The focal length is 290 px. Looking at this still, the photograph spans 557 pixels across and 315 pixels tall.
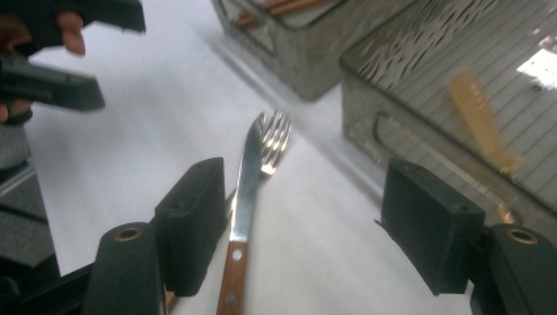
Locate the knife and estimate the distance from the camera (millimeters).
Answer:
(245, 197), 209 millimeters

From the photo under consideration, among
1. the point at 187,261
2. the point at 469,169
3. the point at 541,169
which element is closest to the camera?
the point at 187,261

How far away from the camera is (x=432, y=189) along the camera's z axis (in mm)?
76

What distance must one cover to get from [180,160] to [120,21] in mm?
113

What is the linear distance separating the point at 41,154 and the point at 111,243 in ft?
0.964

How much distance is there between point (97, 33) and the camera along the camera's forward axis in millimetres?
355

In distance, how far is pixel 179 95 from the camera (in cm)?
28.1

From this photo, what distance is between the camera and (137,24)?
0.204 meters

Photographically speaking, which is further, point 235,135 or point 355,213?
point 235,135

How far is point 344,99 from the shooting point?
0.601 ft

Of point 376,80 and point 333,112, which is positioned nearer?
point 376,80

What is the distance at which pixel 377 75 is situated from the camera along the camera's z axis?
20.4 cm

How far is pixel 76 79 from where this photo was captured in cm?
14.2

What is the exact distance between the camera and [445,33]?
23.4 cm

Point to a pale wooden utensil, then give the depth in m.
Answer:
[482, 121], 0.198 m

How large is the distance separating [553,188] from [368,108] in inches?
5.18

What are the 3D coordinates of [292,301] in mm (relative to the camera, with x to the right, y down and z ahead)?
(9, 91, 179)

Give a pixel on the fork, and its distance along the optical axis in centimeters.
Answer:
(275, 134), 23.7 centimeters

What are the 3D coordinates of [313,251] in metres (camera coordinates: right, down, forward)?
(0.023, 0.063, 0.191)

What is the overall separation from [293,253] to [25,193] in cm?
137.1
